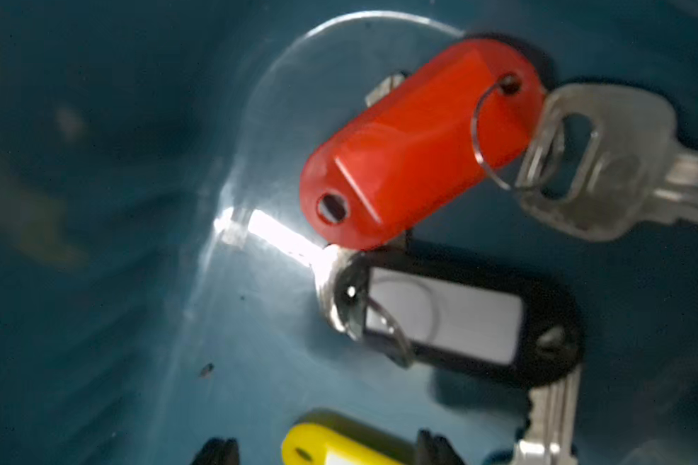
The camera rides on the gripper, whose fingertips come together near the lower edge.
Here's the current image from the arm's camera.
Moving straight along its axis, the tool tip reaches the level of the red-tagged key at <397, 165> after 1.5 centimetres.
Compared with the fingertips, the red-tagged key at <397, 165> sits off to the side by 1.1 centimetres right.
